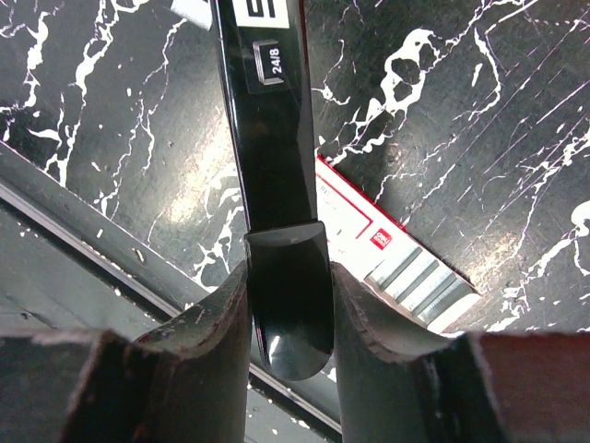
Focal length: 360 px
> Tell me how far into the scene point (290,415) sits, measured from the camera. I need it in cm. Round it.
Roughly 26 centimeters.
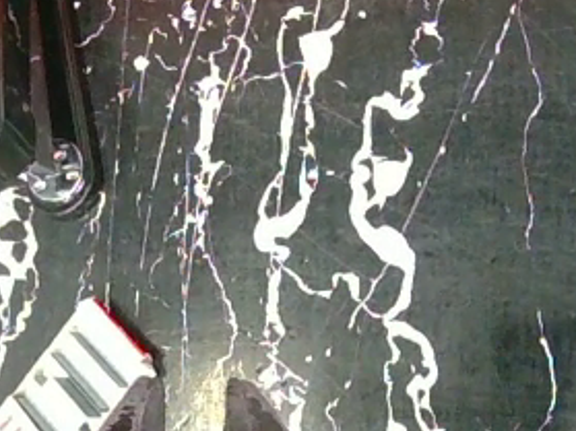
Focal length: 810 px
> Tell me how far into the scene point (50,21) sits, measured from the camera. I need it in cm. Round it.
Roughly 37 centimeters.
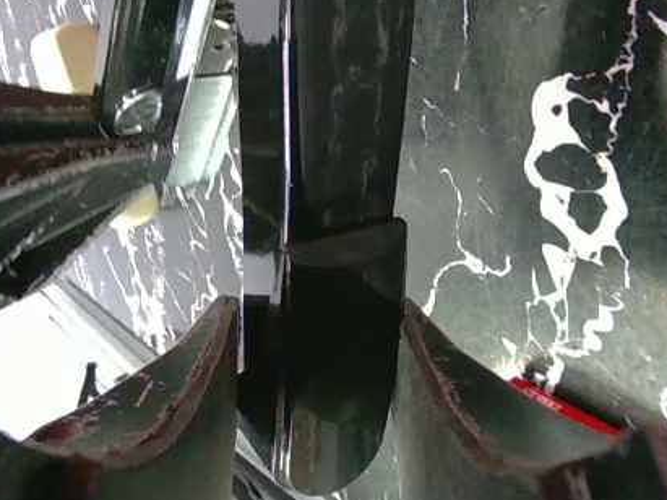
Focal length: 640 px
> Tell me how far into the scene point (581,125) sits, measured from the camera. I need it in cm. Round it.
Roughly 14 centimeters.
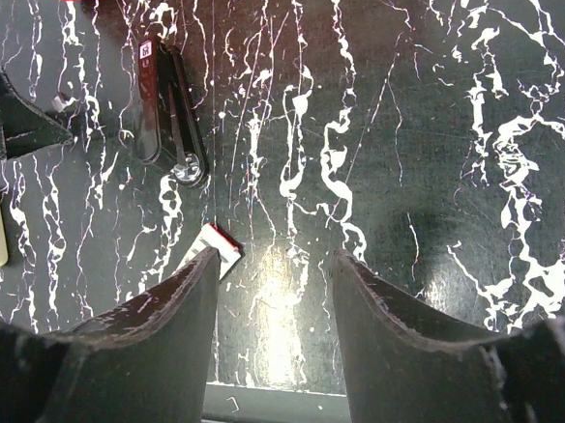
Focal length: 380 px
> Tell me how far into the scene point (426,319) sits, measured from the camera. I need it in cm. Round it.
Roughly 8 centimeters.
